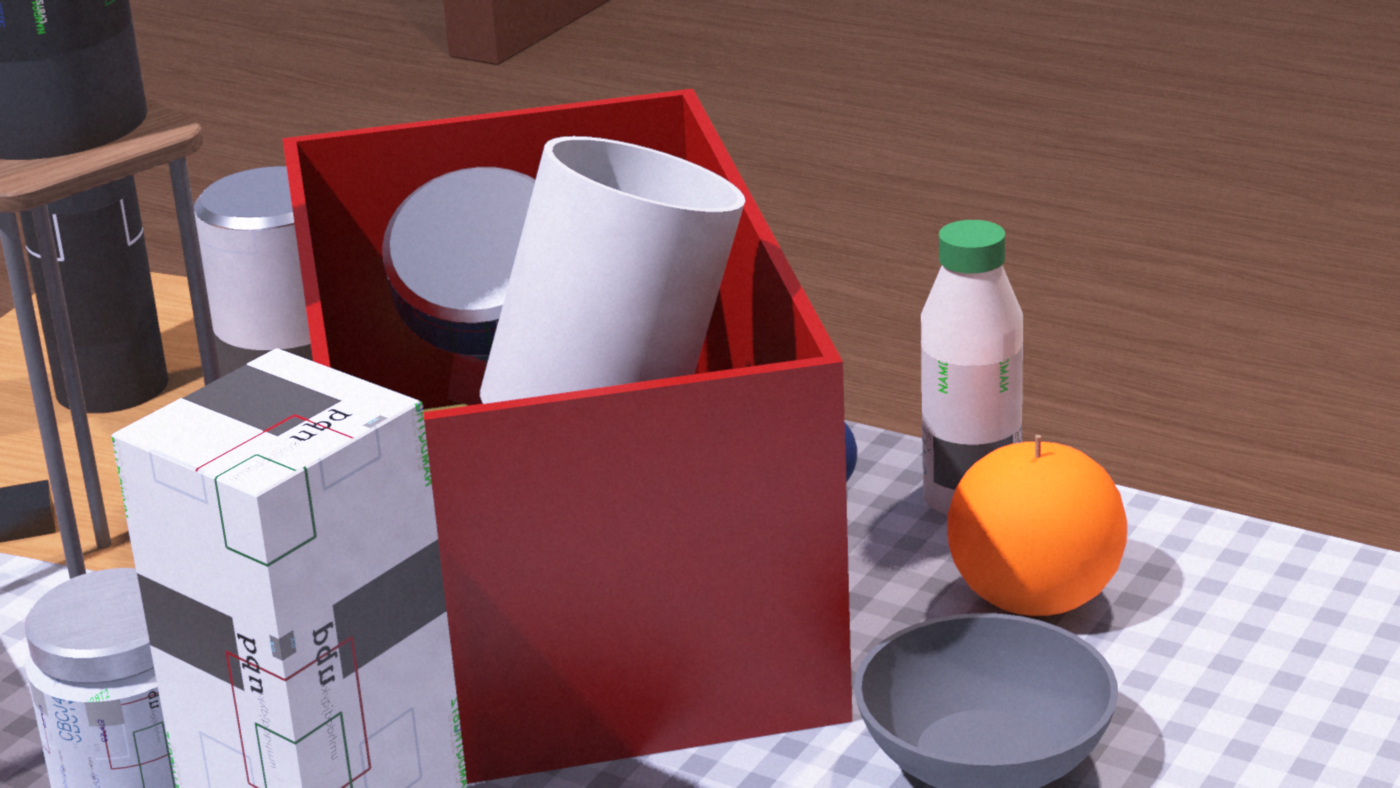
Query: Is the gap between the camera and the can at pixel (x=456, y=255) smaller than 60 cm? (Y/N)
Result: N
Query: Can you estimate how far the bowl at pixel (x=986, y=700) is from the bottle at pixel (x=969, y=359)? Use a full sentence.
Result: A string stretched from the bottle at pixel (x=969, y=359) to the bowl at pixel (x=986, y=700) would measure 17.5 cm.
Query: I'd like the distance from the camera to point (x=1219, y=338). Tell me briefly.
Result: Point (x=1219, y=338) has a depth from the camera of 272.5 cm.
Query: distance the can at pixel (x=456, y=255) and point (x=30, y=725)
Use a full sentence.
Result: The straight-line distance between the can at pixel (x=456, y=255) and point (x=30, y=725) is 27.3 cm.
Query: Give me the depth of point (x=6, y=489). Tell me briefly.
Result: Point (x=6, y=489) lies at roughly 122.5 cm from the camera.
